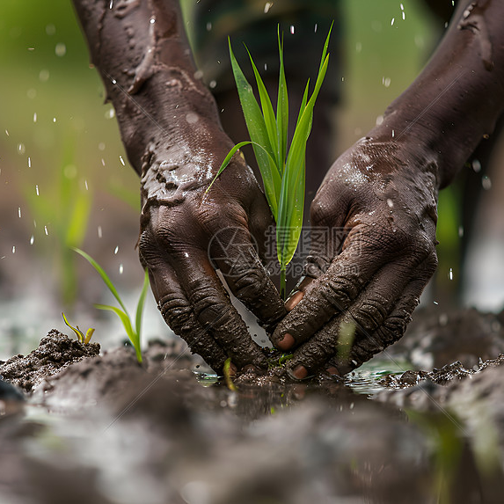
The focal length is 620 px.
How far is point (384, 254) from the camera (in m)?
0.413
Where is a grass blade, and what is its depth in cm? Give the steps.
Pixel: (257, 135)
Endpoints: (230, 40), (276, 215)
Span in the image = √((276 - 230)² + (215 - 40)²) = 181 px
Real span ≈ 12.8 cm
Depth = focal length · real span / span in the image = 620 · 12.8 / 181 = 43.8 cm
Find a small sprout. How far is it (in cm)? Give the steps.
Pixel: (277, 149)
Endpoints: (277, 33), (282, 295)
Span in the image = √((282 - 277)² + (295 - 33)²) = 262 px
Real span ≈ 18.5 cm
Depth = focal length · real span / span in the image = 620 · 18.5 / 262 = 43.8 cm
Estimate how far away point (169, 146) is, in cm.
45.3
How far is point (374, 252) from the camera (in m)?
0.411
